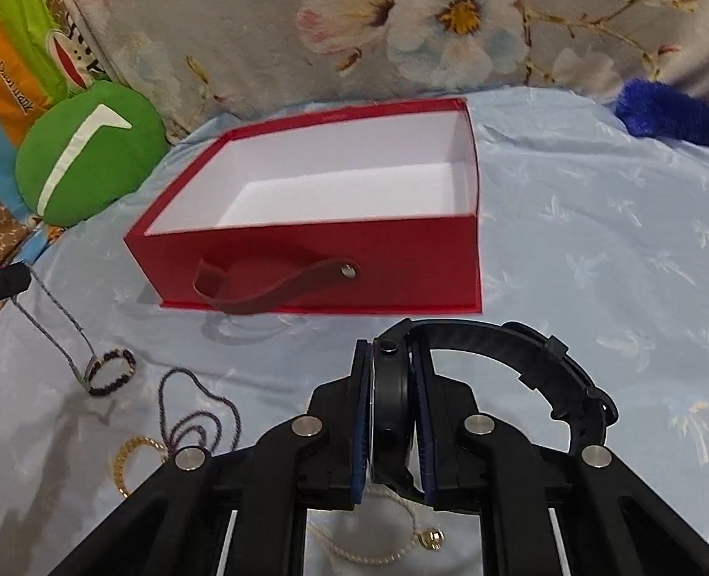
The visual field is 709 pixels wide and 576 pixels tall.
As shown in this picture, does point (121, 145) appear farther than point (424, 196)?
Yes

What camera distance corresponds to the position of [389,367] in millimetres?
101

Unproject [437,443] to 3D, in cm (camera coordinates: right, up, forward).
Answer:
(1.6, -3.2, 7.2)

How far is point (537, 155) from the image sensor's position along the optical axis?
0.436 m

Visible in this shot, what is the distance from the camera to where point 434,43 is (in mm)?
495

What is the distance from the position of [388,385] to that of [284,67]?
0.645 m

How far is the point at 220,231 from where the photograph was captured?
0.932ft

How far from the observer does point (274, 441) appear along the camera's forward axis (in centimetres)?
7.3

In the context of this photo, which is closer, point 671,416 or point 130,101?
point 671,416

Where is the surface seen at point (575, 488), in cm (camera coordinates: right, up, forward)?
(4.1, -4.0, 5.7)

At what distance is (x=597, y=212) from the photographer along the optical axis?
13.37 inches

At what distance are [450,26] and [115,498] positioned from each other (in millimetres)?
696

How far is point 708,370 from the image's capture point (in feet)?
0.615

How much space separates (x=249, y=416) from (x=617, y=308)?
30.0cm

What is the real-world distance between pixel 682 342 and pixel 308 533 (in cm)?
30.1

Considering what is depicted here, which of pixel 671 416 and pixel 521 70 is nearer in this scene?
pixel 671 416

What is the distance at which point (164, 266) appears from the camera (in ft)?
1.098

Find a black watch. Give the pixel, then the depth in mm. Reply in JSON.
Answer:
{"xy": [391, 400], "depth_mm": 95}
